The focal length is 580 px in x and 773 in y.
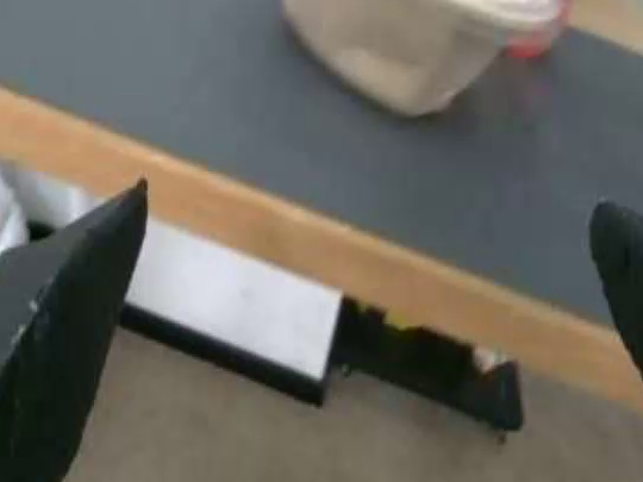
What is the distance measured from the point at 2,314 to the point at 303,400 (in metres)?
1.132

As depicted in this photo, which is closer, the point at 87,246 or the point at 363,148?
the point at 87,246

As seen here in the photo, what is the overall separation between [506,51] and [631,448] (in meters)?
1.180

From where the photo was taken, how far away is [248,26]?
333 millimetres

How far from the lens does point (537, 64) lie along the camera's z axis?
0.431 m

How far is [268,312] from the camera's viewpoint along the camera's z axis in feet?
3.745

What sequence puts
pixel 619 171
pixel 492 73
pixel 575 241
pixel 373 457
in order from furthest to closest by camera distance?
1. pixel 373 457
2. pixel 492 73
3. pixel 619 171
4. pixel 575 241

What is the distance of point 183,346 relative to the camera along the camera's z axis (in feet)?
3.904

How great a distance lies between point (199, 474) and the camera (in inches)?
40.37

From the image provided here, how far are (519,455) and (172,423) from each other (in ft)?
2.389

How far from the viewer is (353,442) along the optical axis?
3.798 feet

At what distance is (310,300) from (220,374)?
0.228 meters

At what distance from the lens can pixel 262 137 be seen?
0.835ft

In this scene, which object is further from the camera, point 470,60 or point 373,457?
point 373,457

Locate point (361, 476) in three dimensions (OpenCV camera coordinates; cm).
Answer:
(7.6, 33.6, 110.9)

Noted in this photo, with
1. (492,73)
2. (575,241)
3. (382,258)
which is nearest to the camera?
(382,258)

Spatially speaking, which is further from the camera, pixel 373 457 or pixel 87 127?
pixel 373 457

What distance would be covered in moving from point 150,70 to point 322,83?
0.292ft

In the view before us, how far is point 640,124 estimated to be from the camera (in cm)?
40.0

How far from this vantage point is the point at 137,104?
0.804 feet

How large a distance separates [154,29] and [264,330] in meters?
0.888

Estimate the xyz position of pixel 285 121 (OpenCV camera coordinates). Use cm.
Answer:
(-1.7, -4.2, 26.8)

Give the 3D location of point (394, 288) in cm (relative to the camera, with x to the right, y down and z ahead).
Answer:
(2.9, 1.4, 22.9)
